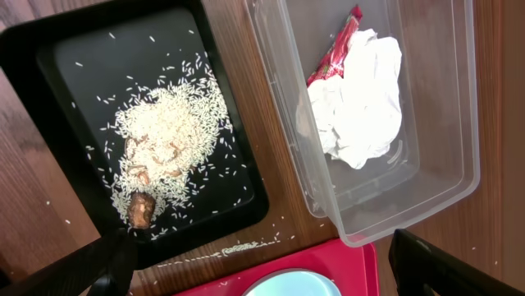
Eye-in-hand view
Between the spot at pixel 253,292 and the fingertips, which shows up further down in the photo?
the spot at pixel 253,292
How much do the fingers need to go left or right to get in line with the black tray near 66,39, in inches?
left by 7.8 in
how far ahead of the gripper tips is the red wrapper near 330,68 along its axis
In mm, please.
approximately 254 mm
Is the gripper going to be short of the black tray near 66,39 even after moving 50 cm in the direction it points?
no
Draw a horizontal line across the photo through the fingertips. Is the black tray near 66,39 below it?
no
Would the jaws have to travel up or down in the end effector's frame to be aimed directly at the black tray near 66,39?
up
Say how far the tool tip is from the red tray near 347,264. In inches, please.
approximately 15.3 in
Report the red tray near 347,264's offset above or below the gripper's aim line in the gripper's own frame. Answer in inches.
down by 11.1 in
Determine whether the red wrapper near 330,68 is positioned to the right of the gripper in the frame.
yes
